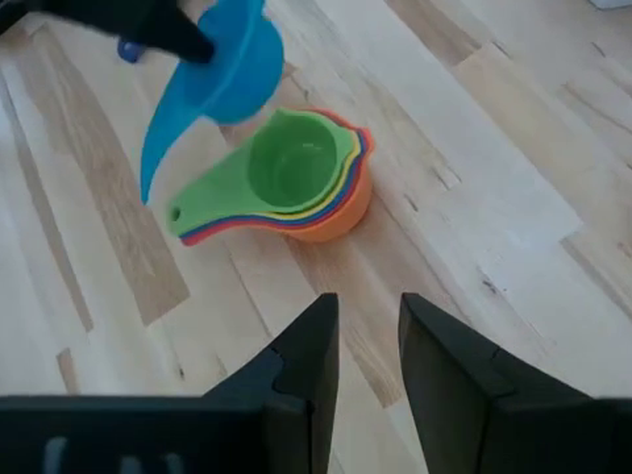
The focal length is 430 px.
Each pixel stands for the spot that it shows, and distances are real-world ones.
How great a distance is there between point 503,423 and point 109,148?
0.43 metres

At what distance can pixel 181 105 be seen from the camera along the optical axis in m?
0.23

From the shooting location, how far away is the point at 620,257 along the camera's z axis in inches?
10.04

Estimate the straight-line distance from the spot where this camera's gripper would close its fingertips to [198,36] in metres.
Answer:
0.18

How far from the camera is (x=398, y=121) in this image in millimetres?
324

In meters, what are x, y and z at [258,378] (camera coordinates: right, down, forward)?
(-0.009, 0.021, 0.064)

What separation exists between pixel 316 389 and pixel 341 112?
301mm

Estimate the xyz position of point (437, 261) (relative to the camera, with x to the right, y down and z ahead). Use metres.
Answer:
(0.083, 0.017, 0.288)

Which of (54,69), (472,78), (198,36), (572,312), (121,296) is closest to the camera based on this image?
(198,36)

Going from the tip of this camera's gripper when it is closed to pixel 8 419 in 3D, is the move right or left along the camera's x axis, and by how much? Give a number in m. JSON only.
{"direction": "left", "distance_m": 0.039}

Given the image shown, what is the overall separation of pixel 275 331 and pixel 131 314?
12.8cm

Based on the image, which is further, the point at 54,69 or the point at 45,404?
the point at 54,69

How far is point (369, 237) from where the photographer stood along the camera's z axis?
307 millimetres

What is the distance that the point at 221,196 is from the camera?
28.2 cm

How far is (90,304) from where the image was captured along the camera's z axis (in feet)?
1.20

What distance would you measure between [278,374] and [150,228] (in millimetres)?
332

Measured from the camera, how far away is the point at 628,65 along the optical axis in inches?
11.14

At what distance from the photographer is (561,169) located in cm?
27.9

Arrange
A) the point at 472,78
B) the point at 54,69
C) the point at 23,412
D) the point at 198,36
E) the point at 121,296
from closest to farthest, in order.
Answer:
the point at 23,412, the point at 198,36, the point at 472,78, the point at 121,296, the point at 54,69

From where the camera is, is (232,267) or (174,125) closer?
(174,125)

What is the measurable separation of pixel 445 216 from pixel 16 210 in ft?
1.31

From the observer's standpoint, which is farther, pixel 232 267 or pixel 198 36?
pixel 232 267

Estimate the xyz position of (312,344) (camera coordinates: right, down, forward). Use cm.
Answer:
(-0.1, 1.9, 7.6)

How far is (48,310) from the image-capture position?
1.239 feet

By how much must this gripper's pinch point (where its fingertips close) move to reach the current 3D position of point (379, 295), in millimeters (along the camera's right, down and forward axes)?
(30, 21, 185)

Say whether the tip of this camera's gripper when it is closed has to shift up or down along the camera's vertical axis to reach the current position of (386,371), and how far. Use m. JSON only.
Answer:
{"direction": "down", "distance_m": 0.070}

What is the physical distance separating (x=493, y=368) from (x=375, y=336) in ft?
0.75
